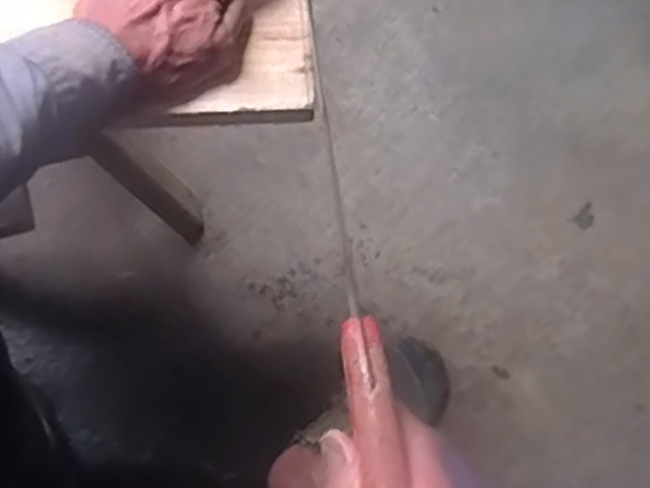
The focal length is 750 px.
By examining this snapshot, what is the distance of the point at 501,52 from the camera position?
1.02 metres

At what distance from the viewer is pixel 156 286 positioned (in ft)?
3.07

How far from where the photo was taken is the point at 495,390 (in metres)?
0.94

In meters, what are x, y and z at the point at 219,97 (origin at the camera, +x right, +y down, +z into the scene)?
(-0.068, -0.094, 0.474)

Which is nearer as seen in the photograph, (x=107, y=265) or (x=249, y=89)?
(x=249, y=89)

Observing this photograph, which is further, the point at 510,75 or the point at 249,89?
the point at 510,75

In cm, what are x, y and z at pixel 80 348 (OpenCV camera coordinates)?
(-29.9, 12.8, 91.5)

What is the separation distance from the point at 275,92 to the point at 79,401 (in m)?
0.57

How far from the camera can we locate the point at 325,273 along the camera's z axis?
0.94 meters

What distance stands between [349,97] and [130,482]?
55.0 centimetres

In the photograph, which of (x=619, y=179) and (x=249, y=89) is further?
(x=619, y=179)

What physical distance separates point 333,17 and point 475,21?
0.19 m

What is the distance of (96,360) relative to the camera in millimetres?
913

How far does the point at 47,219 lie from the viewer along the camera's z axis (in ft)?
3.05

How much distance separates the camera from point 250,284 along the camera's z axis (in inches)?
36.67

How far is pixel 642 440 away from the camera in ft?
3.08

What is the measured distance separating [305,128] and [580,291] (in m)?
0.40

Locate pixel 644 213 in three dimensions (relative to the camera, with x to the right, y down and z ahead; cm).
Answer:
(40.0, -4.0, 98.2)

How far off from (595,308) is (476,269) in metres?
0.15

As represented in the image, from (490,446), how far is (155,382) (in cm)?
40.5

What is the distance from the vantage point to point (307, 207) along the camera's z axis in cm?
95.5
